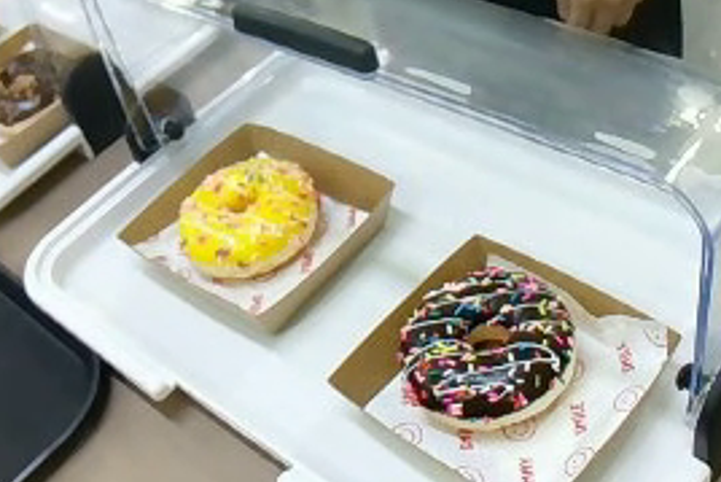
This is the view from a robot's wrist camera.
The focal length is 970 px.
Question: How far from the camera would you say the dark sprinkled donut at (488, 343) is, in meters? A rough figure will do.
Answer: 0.50m

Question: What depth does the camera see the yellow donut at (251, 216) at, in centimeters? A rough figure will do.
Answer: 61cm

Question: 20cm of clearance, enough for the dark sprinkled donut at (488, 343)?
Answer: yes

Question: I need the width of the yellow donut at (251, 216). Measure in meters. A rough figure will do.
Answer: 0.09m

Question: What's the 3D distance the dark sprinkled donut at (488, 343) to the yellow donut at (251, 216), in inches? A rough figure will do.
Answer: 7in

